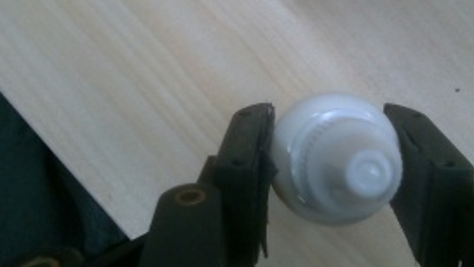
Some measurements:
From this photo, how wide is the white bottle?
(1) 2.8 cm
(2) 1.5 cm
(1)
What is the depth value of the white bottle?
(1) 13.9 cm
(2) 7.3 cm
(2)
